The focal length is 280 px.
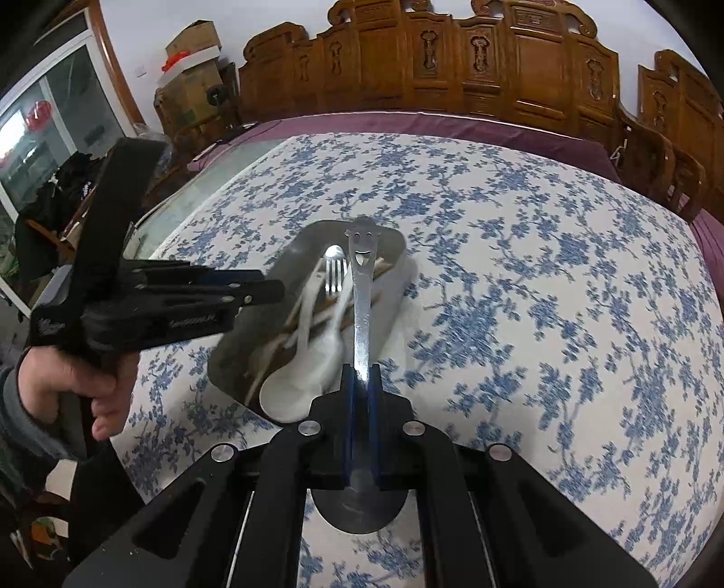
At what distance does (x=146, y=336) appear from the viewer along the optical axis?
0.101 metres

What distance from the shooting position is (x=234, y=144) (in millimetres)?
1216

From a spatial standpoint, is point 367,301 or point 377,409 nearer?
point 377,409

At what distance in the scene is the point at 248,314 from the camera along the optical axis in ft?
0.845

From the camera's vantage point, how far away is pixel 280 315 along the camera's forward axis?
0.926 feet

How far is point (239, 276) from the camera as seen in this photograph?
0.203 meters

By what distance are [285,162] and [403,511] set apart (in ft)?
2.214

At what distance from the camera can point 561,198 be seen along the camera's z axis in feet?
1.106

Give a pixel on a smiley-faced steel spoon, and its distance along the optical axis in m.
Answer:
(360, 290), 0.145 m

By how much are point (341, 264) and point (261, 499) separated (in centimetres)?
27.4

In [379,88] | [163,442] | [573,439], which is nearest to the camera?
[573,439]

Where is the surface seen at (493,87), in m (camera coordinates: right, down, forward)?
(0.531, -0.866, 0.761)

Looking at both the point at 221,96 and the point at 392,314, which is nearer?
the point at 392,314

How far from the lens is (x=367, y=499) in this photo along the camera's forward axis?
95mm

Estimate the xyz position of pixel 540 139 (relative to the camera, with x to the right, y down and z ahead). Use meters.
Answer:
(0.630, -0.579, 0.693)

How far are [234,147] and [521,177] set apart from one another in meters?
0.905

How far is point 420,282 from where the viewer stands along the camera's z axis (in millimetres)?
293

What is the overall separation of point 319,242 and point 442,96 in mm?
1071
